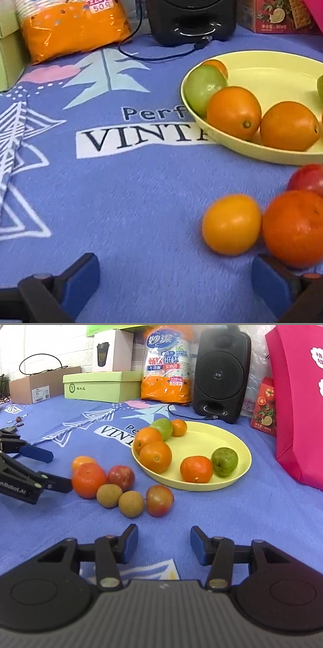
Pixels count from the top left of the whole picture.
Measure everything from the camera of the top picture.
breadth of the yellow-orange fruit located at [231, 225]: 1.2 inches
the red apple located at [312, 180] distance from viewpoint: 6.8 inches
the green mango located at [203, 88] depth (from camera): 10.2 inches
